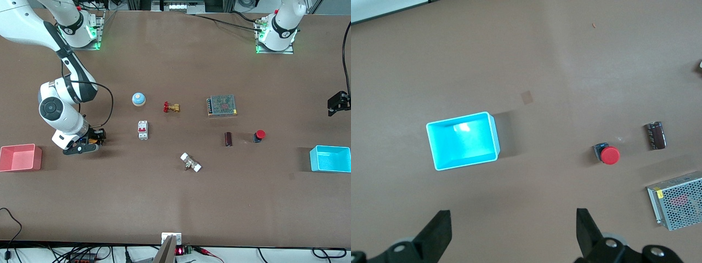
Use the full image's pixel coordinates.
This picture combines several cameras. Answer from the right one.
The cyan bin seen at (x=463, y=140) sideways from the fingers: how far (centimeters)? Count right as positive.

-15.1

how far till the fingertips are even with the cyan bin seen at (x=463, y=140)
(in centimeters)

36.9

